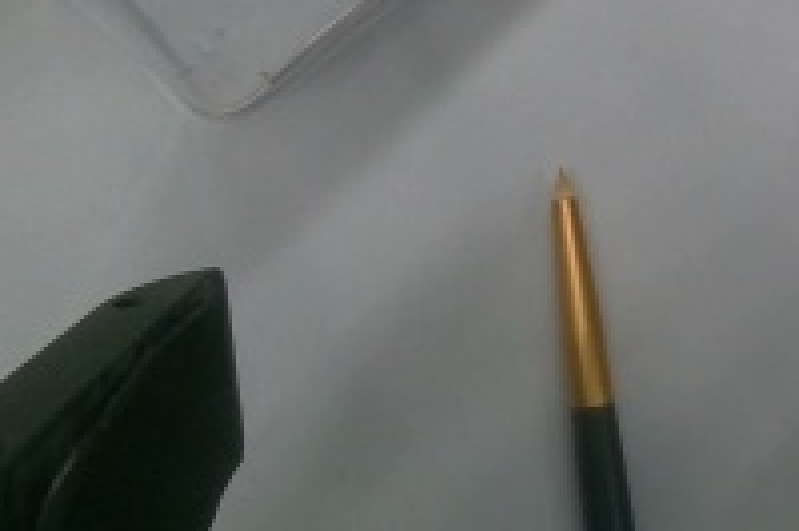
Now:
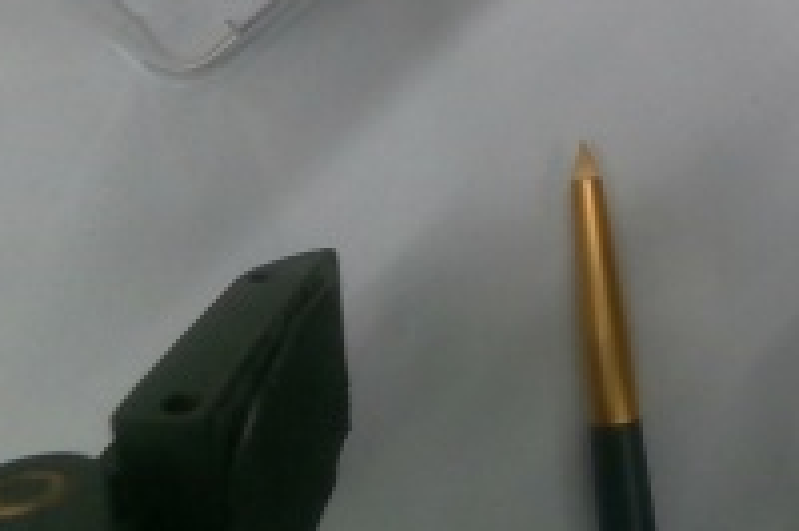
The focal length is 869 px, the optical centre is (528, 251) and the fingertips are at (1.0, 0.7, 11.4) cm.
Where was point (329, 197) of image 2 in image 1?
[347, 219]
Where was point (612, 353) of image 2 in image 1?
[590, 346]
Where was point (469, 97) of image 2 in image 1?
[466, 133]
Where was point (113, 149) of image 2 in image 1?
[162, 180]
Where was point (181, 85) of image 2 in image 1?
[222, 126]
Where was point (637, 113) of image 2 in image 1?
[607, 144]
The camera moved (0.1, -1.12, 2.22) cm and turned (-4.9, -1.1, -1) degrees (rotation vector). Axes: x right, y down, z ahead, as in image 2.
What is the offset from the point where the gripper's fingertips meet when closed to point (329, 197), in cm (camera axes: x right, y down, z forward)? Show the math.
In image 1: (347, 219)
Lens distortion: small
Without the rotation = (347, 219) rotated by (4.9, 1.1, 1) degrees = (364, 141)
Shift in y = 141 - 197 = -56 px
Pixels from centre = 141 - 251 = -110 px
Depth = (focal length · move down - pixels from centre · move ahead) / shift = (869 · (-1.12) - (-110) · 2.22) / (-56) = (-973.28 - (-244.2)) / (-56) = -729.08 / (-56) = 13.0 cm
Right of the camera = (x - centre x) · depth / focal length = (329 - 528) · 13.0 / 869 = -3.0 cm
Down from the camera = (y - centre y) · depth / focal length = (197 - 251) · 13.0 / 869 = -0.8 cm
From the fingertips = (right, down, depth) - fingertips = (-3.0, -0.8, 13.0) - (1.0, 0.7, 11.4) = (-4.0, -1.5, 1.6) cm
If I closed now, would that point be between the fingertips? no
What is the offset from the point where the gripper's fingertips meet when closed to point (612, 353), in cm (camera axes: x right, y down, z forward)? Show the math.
In image 1: (590, 346)
Lens distortion: small
Without the rotation = (590, 346) rotated by (4.9, 1.1, 1) degrees = (605, 273)
Shift in y = 273 - 353 = -80 px
Pixels from centre = 273 - 251 = 22 px
Depth = (focal length · move down - pixels from centre · move ahead) / shift = (869 · (-1.12) - 22 · 2.22) / (-80) = (-973.28 - 48.84) / (-80) = -1022.12 / (-80) = 12.8 cm
Right of the camera = (x - centre x) · depth / focal length = (612 - 528) · 12.8 / 869 = 1.2 cm
Down from the camera = (y - centre y) · depth / focal length = (353 - 251) · 12.8 / 869 = 1.5 cm
From the fingertips = (right, down, depth) - fingertips = (1.2, 1.5, 12.8) - (1.0, 0.7, 11.4) = (0.2, 0.8, 1.4) cm
If I closed now, would that point be between the fingertips? maybe
